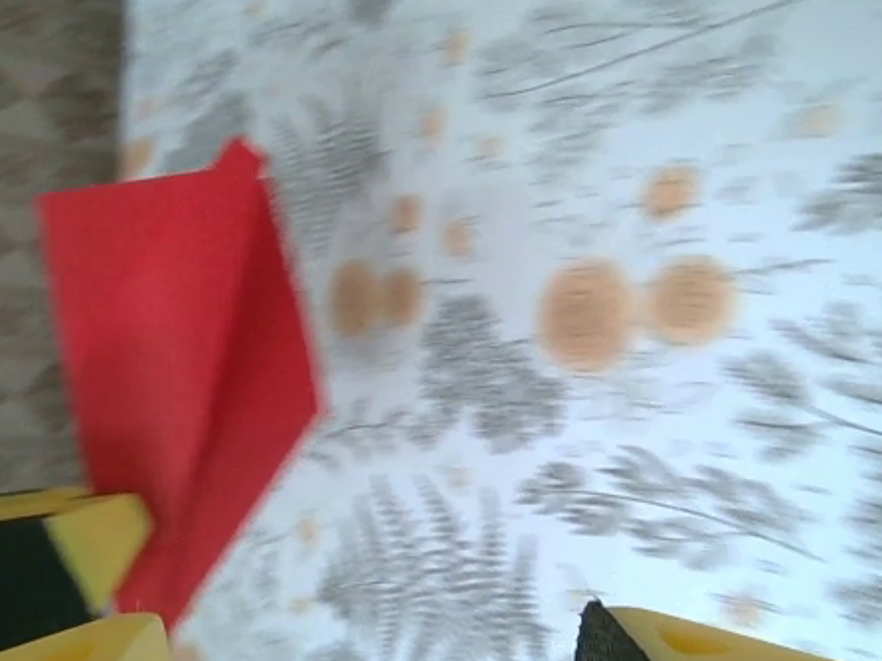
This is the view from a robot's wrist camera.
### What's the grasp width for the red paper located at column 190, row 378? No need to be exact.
3 inches

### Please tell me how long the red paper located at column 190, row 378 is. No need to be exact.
5 inches

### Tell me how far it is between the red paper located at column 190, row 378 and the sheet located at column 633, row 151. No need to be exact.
7 inches

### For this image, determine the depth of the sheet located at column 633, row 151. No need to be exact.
11 inches

